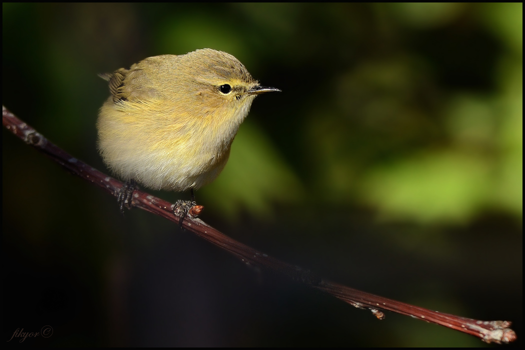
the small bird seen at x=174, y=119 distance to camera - 18.6 cm
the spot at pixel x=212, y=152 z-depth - 18.5 cm
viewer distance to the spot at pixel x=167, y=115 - 18.7 cm
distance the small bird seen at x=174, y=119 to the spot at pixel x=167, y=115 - 0.3 cm
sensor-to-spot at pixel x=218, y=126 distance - 18.6 cm
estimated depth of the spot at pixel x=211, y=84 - 18.7 cm
